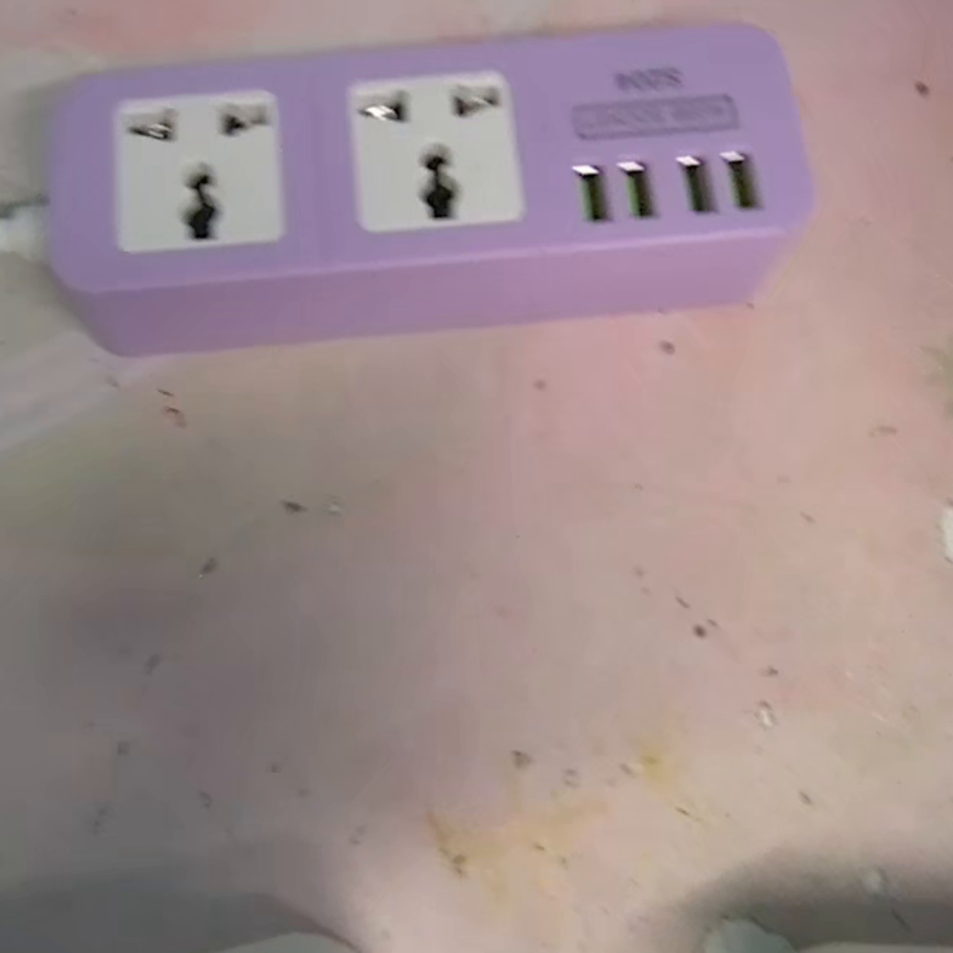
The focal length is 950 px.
the purple power strip end-to-end length - 15.4 cm
estimated depth of the purple power strip - 19.5 cm
